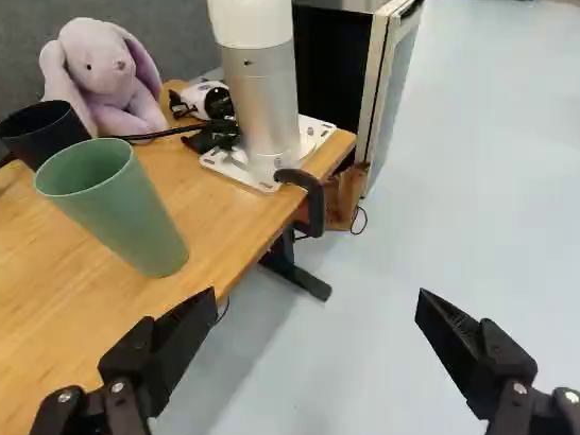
Nearer to camera: the plush toy seen at <101, 75>, or the wooden table seen at <49, 303>?
Answer: The wooden table
depth from camera for the green cup seen at <129, 215>
Answer: 28.3 centimetres
Which one's nearer, the spot at <384, 194> or the spot at <216, 264>?
Answer: The spot at <216, 264>
The black cup seen at <45, 134> closer than 56 centimetres to the lens?
Answer: Yes
What's the camera depth reading for the spot at <317, 367>?
Answer: 86.8 centimetres
Tell me the distance from the camera to the spot at <319, 192>.
Answer: 45.0 centimetres
